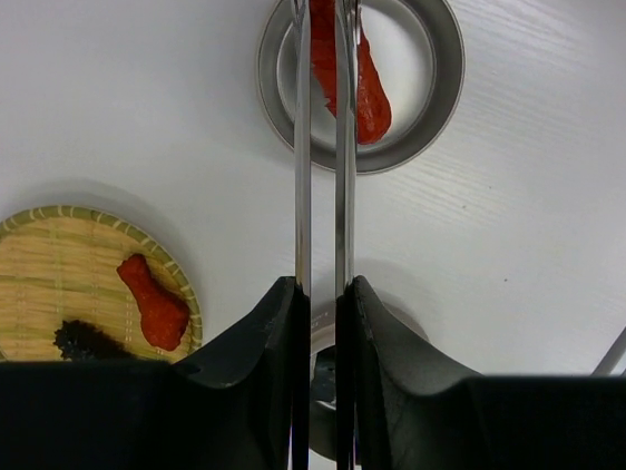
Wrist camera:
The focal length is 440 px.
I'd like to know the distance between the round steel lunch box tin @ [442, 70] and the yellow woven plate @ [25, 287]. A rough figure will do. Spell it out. Three hundred thirty-six millimetres
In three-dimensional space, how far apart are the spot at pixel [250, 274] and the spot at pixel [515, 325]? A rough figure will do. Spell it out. Two hundred seven millimetres
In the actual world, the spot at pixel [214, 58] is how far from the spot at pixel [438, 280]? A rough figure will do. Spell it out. Two hundred twenty millimetres
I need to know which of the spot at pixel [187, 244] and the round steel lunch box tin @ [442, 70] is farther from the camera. The spot at pixel [187, 244]
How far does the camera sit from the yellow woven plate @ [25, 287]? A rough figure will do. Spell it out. Three hundred thirty-two millimetres
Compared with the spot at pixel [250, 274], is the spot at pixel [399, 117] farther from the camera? No
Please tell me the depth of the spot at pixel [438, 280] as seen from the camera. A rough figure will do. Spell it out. Three hundred twenty-three millimetres
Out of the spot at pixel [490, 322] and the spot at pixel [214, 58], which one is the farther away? The spot at pixel [490, 322]
